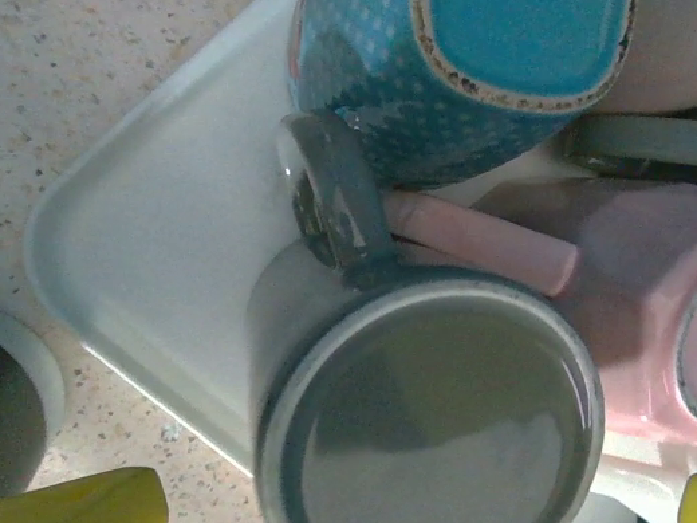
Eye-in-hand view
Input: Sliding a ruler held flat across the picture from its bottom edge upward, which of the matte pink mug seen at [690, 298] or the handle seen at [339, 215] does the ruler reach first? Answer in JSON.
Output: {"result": "the matte pink mug"}
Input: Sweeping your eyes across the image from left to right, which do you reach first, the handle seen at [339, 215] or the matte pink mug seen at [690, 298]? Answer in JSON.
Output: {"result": "the handle"}
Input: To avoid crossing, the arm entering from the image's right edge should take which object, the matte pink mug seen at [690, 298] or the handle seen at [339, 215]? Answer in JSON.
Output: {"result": "the matte pink mug"}
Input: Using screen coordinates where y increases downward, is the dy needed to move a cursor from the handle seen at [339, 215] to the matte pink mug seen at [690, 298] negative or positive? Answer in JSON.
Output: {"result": "positive"}
